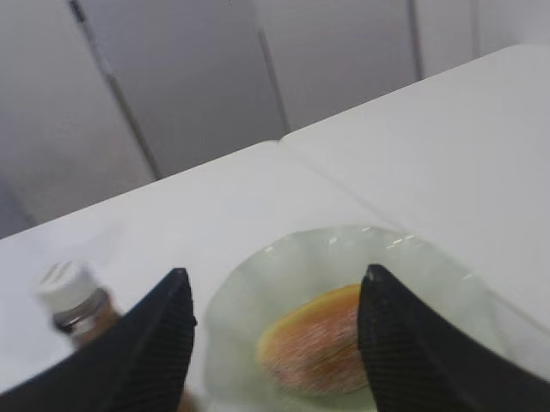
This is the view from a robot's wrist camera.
Find the depth of the spot at (195, 248). Report lengths in cm. -> 53.1
Looking at this photo, what's the depth of the spot at (223, 261)? Report lengths in cm. -> 49.5
What is the distance between the camera and the spot at (317, 32)? Report lengths in cm. -> 113.5
What's the z-distance of the spot at (498, 111) from the camera? Report lengths in cm. -> 66.1
What distance separates the spot at (504, 28) from the camera? Report lengths in cm. -> 94.2
Along the viewing direction, how far away is the spot at (439, 239)? Report lengths in cm. -> 44.3
